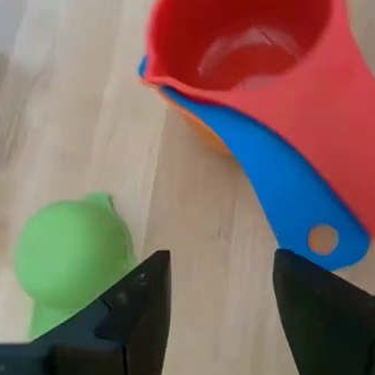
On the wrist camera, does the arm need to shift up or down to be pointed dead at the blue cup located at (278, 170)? up
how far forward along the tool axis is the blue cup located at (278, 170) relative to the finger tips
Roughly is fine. around 2 cm
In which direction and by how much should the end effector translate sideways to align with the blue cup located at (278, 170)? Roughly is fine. right by 2 cm
